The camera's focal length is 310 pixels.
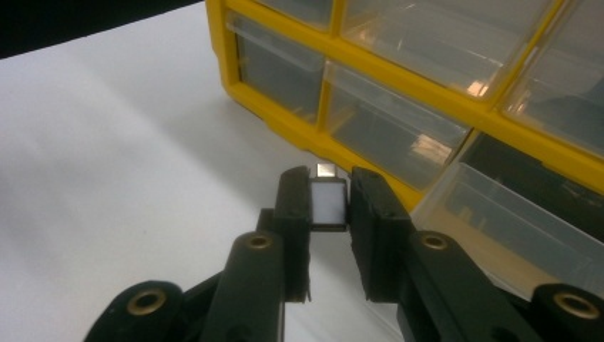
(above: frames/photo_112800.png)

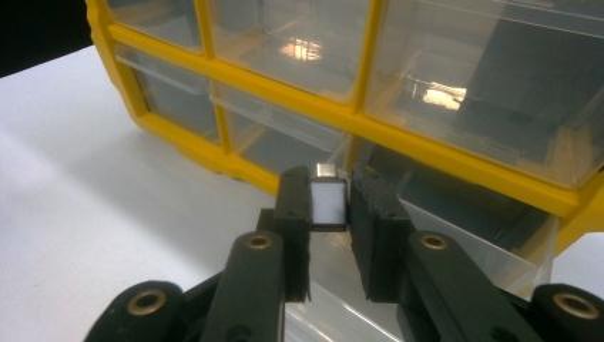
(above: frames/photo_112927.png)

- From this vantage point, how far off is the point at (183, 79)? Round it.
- Approx. 25cm.
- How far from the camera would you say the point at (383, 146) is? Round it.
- Approx. 19cm.
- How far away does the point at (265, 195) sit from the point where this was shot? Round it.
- Approx. 30cm.
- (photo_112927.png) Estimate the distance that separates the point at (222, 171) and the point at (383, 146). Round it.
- Approx. 17cm.
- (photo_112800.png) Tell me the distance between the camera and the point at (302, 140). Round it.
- Approx. 31cm.
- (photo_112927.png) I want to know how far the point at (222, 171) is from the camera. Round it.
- Approx. 30cm.
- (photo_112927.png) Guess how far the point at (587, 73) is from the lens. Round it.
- Approx. 12cm.
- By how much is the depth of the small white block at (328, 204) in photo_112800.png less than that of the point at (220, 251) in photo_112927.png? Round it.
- 16cm.
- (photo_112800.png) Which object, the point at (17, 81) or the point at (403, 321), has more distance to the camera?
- The point at (17, 81).
